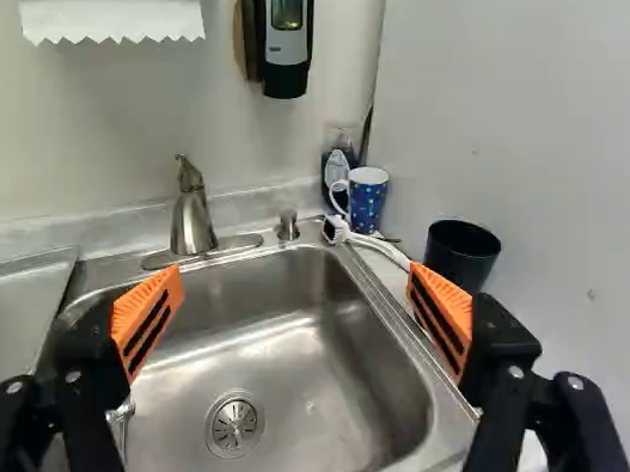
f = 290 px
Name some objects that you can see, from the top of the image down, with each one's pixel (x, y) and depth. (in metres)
1. clear bottle: [338, 157], 0.666 m
2. blue patterned mug: [367, 185], 0.606 m
3. white dish brush: [336, 231], 0.629 m
4. metal faucet: [193, 233], 0.382 m
5. black cup: [463, 252], 0.436 m

